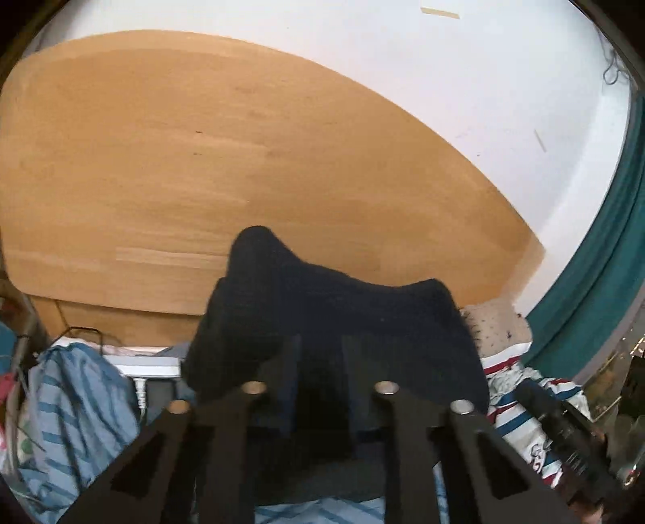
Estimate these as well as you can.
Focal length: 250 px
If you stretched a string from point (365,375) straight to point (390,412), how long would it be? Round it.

approximately 0.02 metres

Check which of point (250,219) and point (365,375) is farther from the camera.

point (250,219)

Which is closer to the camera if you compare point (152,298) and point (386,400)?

point (386,400)

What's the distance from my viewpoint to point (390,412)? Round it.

approximately 0.07 metres

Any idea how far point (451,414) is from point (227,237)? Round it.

approximately 0.29 metres

